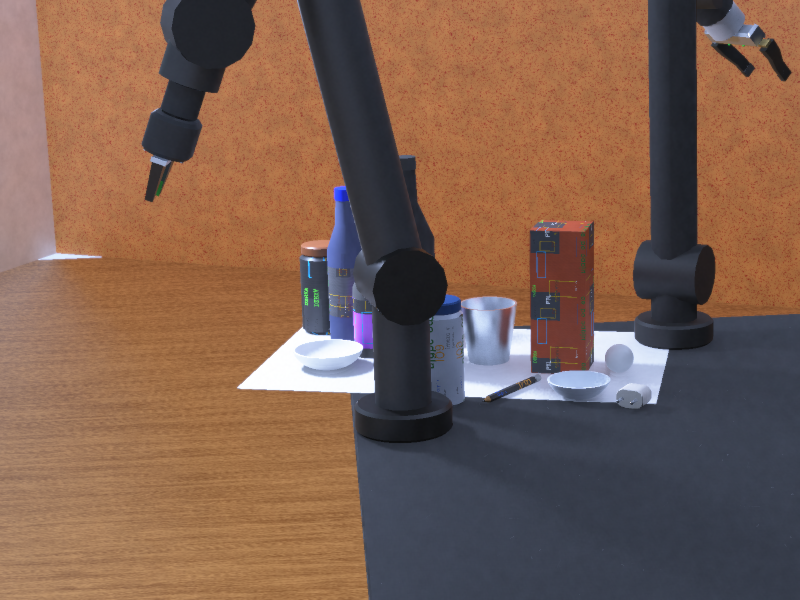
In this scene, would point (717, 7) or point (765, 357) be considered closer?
point (765, 357)

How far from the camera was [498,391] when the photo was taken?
218.1 cm

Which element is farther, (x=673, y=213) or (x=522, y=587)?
(x=673, y=213)

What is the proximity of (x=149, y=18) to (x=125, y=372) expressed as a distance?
190.3 centimetres

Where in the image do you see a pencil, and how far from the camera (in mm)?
(512, 388), 2199 mm

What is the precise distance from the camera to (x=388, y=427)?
2.01 metres

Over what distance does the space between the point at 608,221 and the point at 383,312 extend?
4.01 meters

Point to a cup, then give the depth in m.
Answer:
(488, 329), 2.314 m

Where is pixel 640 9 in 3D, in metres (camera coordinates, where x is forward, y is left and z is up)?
(5.677, -0.830, 1.002)

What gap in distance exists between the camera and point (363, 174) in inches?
76.88

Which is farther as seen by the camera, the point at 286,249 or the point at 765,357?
the point at 286,249

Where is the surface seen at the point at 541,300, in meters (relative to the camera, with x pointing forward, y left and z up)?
(2.263, -0.195, -0.001)

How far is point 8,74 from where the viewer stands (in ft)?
21.61

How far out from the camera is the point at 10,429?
4.63m

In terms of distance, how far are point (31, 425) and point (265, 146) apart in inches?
81.38

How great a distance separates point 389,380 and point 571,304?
1.146 ft

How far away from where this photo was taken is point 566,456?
6.405ft

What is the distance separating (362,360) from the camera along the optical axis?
2.38m

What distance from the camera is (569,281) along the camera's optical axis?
224.6 centimetres
